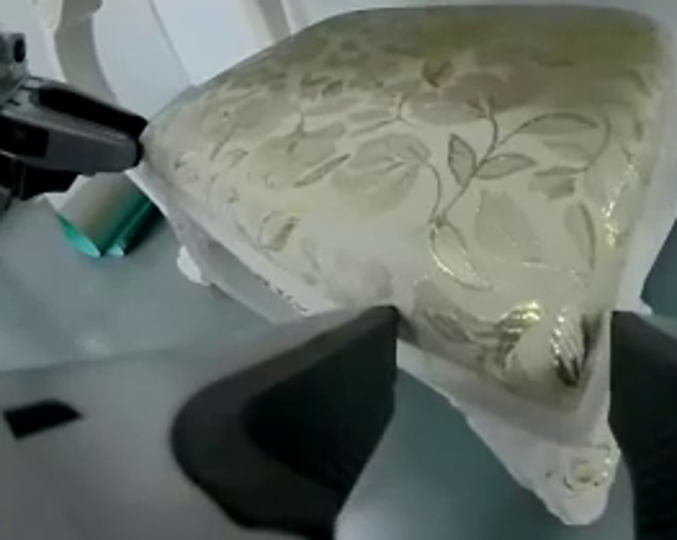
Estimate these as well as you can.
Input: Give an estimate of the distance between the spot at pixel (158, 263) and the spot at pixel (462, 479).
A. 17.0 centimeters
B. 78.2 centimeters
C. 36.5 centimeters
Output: B.
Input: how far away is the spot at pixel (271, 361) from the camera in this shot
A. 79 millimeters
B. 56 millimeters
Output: A.
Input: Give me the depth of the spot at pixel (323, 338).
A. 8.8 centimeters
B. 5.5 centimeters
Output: A.
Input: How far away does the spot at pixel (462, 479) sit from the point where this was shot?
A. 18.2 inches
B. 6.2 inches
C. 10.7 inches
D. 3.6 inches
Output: A.
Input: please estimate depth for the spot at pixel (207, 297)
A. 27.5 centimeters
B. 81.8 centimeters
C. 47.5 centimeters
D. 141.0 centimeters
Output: B.
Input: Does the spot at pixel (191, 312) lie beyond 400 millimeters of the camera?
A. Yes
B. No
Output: A.
